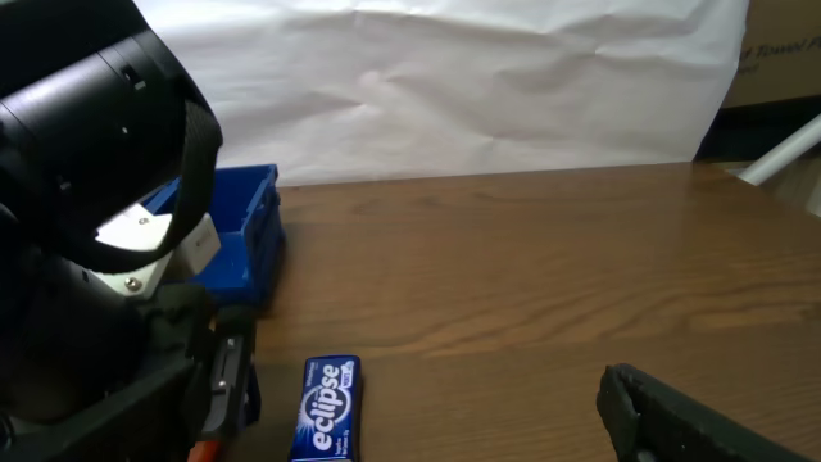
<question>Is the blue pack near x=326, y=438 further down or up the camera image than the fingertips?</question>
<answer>Down.</answer>
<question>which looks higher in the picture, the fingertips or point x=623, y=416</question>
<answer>The fingertips.</answer>
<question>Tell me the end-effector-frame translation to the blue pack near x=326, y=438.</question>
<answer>Left by 5.0cm, down by 14.8cm, forward by 8.6cm.</answer>
